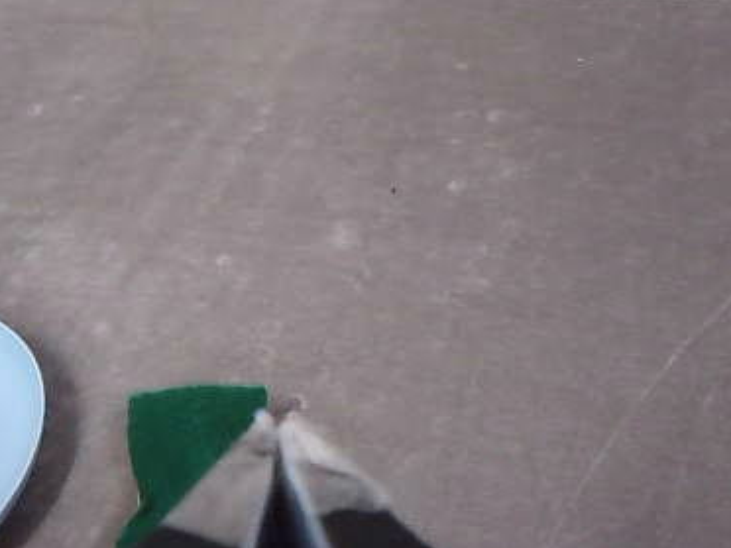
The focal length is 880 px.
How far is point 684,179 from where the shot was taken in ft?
1.909

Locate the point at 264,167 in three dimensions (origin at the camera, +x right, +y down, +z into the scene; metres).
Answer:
(-0.070, -0.074, 0.607)

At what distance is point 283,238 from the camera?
21.77 inches

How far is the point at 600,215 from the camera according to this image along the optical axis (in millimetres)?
559

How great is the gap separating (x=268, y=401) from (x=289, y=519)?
0.355 m

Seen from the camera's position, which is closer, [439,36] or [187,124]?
[187,124]

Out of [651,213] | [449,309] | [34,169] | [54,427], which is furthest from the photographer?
[34,169]

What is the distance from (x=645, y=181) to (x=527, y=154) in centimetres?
7.6

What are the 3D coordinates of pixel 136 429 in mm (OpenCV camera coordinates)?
(-107, 73, 408)

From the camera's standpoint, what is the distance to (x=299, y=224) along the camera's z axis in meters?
0.562

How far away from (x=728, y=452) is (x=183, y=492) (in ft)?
0.828

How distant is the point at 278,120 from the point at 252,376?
244 millimetres

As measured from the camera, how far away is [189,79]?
69.7cm

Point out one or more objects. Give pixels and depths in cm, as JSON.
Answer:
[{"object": "sponge", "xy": [181, 440], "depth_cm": 40.1}]

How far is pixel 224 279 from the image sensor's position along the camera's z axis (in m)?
0.527

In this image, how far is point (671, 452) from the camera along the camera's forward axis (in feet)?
1.422

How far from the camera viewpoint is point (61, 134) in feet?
2.119

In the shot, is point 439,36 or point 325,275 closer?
point 325,275
